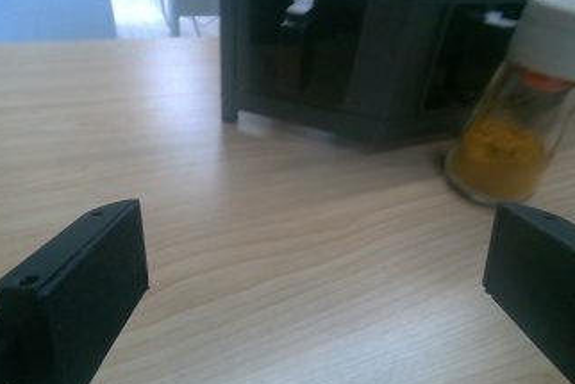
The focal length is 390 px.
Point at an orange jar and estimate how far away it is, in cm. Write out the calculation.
Location: (531, 104)
Edges: (498, 69), (572, 116)
Apparent size = sqrt((572 - 498)^2 + (116 - 69)^2) = 88 px
True size ≈ 5.5 cm
Depth = focal length * true size / apparent size = 390 * 5.5 / 88 = 24.4 cm
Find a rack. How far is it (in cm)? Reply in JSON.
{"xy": [350, 59], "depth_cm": 27.3}
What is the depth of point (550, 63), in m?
0.226
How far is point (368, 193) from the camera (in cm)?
28.9
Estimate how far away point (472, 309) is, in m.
0.219
